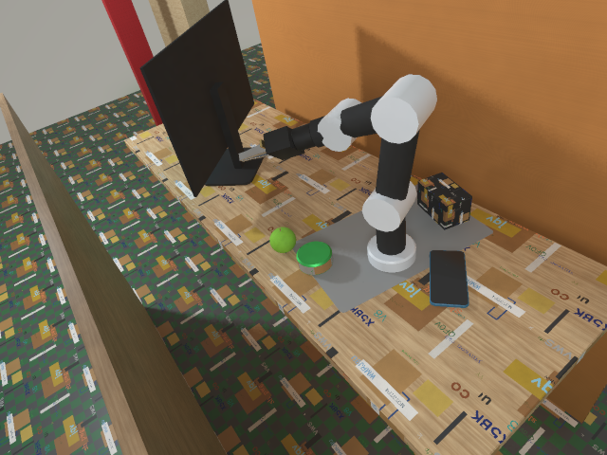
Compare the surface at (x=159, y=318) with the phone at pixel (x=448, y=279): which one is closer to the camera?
phone at pixel (x=448, y=279)
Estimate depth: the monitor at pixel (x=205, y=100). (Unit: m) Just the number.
1.166
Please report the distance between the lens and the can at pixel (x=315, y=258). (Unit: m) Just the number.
0.947
